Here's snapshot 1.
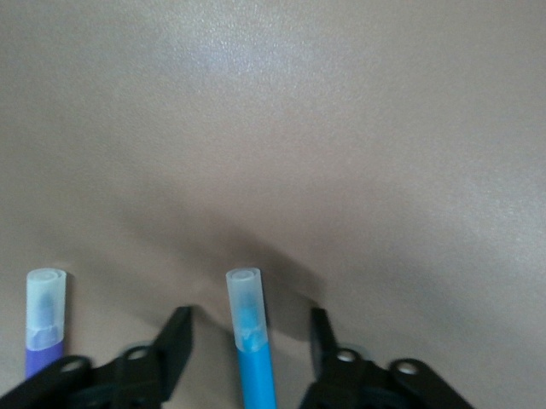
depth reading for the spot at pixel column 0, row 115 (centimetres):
14.8
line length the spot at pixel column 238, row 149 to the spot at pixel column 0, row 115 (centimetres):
11.0
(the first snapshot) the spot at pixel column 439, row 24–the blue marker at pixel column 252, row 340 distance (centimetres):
15.5
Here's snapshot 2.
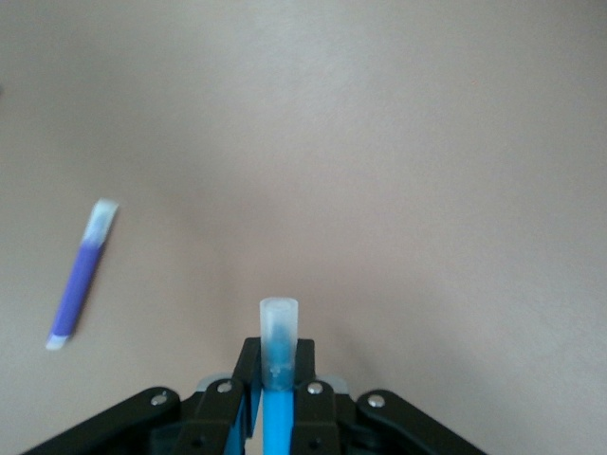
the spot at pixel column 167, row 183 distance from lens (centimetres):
29.7
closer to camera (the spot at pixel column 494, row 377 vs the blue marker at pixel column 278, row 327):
blue marker at pixel column 278, row 327
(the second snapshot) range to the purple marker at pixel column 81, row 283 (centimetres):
30.7
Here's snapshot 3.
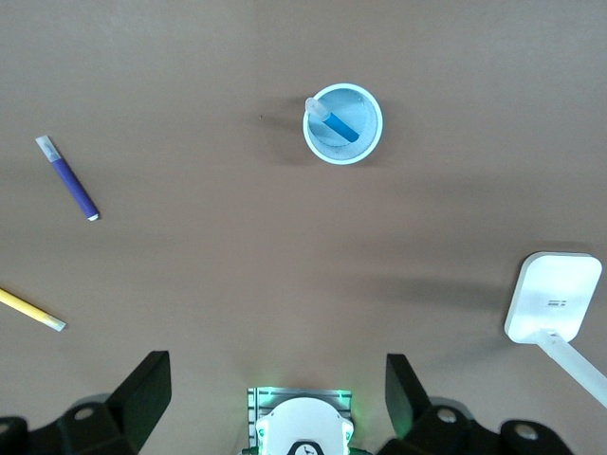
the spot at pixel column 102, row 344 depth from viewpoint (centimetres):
65.2
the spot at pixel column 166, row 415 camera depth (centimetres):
71.4
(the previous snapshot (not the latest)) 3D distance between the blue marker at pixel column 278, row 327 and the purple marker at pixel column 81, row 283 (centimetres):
24.2
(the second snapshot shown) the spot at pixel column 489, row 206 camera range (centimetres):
25.8
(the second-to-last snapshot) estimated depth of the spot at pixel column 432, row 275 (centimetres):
26.7
